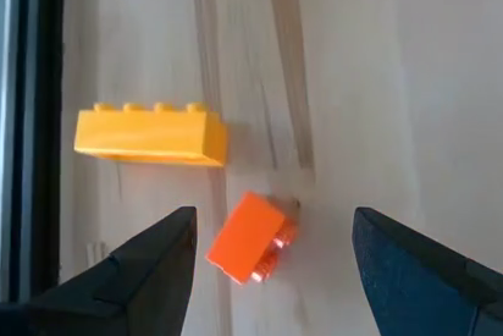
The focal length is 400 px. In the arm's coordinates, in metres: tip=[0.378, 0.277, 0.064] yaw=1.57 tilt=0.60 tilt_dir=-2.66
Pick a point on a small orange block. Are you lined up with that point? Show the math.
Small orange block: pixel (249, 238)
Where the gripper would land, going straight down: (319, 228)
Error right in the image ≈ -0.022 m
Error up in the image ≈ -0.004 m
Image right, in the arm's axes = (cos(yaw), sin(yaw)) = (cos(1.57), sin(1.57)) = (0.001, 1.000)
Image up, in the arm's axes = (-sin(yaw), cos(yaw)) = (-1.000, 0.001)
Move = error right × image right + error up × image up = -0.022 × (0.001, 1.000) + (-0.004) × (-1.000, 0.001) = (0.004, -0.022) m
Target = tip + move = (0.378, 0.277) + (0.004, -0.022) = (0.382, 0.255) m
Length of the move = √(0.004² + (-0.022)²) = 0.022 m
Lined up (within 0.02 m)? 0.022 ≥ 0.02, so no
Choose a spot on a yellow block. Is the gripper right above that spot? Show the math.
Yellow block: pixel (149, 136)
Where the gripper would land, going straight down: (319, 228)
Error right in the image ≈ -0.067 m
Error up in the image ≈ 0.040 m
Image right, in the arm's axes = (cos(yaw), sin(yaw)) = (cos(1.57), sin(1.57)) = (0.001, 1.000)
Image up, in the arm's axes = (-sin(yaw), cos(yaw)) = (-1.000, 0.001)
Move = error right × image right + error up × image up = -0.067 × (0.001, 1.000) + 0.040 × (-1.000, 0.001) = (-0.040, -0.067) m
Target = tip + move = (0.378, 0.277) + (-0.040, -0.067) = (0.338, 0.210) m
Length of the move = √((-0.040)² + (-0.067)²) = 0.078 m
Lined up (within 0.02 m)? 0.078 ≥ 0.02, so no
